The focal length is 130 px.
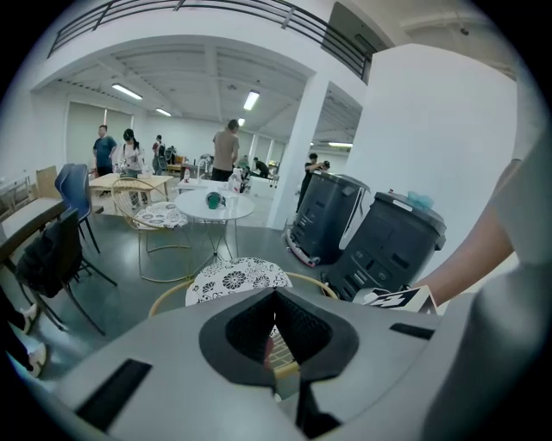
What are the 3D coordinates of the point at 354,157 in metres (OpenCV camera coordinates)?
(1.227, -1.016, 1.742)

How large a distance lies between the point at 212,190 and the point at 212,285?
48.0 cm

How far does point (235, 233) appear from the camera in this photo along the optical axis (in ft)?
5.624

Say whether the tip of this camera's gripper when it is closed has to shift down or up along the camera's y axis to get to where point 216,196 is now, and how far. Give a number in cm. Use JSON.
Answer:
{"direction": "up", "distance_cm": 18.6}

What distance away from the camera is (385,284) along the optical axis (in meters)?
0.649

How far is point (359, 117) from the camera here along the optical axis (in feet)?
6.942

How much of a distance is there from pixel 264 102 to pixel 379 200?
12.440ft

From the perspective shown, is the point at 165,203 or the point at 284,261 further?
the point at 284,261

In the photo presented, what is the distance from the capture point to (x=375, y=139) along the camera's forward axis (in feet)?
4.521

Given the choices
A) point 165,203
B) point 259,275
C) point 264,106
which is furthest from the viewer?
point 264,106

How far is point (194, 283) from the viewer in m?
0.434

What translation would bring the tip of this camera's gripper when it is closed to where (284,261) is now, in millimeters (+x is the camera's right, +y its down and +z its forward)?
(87, 404, 1340)

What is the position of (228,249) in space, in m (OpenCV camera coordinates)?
(-0.528, 0.313, 1.400)

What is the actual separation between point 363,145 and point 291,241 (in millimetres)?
1784

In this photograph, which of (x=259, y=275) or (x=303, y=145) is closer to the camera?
(x=259, y=275)

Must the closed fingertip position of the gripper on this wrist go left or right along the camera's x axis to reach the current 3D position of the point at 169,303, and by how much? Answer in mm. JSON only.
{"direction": "left", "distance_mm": 755}

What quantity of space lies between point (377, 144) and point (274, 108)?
3052mm

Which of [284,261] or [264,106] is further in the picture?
[264,106]

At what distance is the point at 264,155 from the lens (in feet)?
18.275

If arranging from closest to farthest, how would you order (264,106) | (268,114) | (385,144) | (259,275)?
(259,275), (385,144), (264,106), (268,114)

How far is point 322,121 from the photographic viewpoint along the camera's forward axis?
3.016m

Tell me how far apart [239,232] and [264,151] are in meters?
5.018

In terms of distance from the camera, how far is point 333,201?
3.987 ft

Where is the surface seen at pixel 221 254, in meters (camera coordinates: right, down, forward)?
(-0.573, 0.346, 1.284)

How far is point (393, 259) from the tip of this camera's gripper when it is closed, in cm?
92.6

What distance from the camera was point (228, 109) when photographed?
351.5cm

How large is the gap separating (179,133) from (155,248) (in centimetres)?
571.1
